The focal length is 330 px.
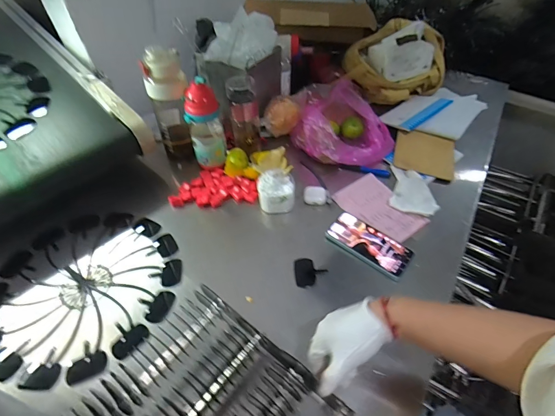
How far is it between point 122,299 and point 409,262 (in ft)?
1.71

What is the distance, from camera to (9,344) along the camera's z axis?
53.5 cm

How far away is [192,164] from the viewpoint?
2.713 ft

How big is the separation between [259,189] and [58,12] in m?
0.62

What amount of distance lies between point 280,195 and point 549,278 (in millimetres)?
1130

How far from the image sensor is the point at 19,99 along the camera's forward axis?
689 mm

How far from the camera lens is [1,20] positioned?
81.2 cm

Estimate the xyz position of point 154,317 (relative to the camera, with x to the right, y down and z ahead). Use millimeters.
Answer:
(-208, 185, 556)

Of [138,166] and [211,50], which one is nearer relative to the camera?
[211,50]

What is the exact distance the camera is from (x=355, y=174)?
0.77 meters

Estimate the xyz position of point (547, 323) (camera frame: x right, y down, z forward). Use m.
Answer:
(0.287, 0.123, 0.340)

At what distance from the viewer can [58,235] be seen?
2.192 ft

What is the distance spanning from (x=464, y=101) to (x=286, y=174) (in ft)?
1.80

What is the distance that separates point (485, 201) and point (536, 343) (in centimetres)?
98.7

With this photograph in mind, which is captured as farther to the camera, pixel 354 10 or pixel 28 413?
pixel 354 10

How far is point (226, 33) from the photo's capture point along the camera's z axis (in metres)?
0.75

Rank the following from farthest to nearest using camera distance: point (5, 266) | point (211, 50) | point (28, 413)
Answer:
1. point (211, 50)
2. point (5, 266)
3. point (28, 413)

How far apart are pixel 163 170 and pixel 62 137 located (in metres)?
0.24

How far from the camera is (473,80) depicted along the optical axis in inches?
40.40

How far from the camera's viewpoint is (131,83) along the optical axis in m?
0.90

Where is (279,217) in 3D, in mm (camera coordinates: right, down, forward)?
(6, 21, 715)

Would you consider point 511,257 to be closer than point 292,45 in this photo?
No

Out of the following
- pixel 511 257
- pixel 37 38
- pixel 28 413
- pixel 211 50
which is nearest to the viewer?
pixel 28 413
